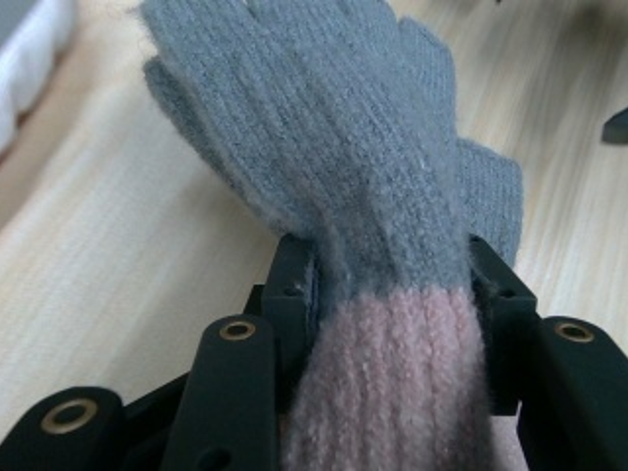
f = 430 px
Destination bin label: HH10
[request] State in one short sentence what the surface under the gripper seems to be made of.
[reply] It seems to be made of light-coloured wood.
[request] How far from the grey-and-pink knitted glove at (358,167) is the surface at (79,209)? Measure in inches. No need to be exact.
[reply] The distance from the surface at (79,209) to the grey-and-pink knitted glove at (358,167) is 4 inches.
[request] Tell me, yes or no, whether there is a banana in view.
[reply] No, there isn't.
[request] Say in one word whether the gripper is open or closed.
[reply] Closed
[request] How much distance separates the camera from the surface at (613,313)? Measure in inches. No need to be exact.
[reply] The surface at (613,313) is at a depth of 7 inches.
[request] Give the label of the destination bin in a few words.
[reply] HH10
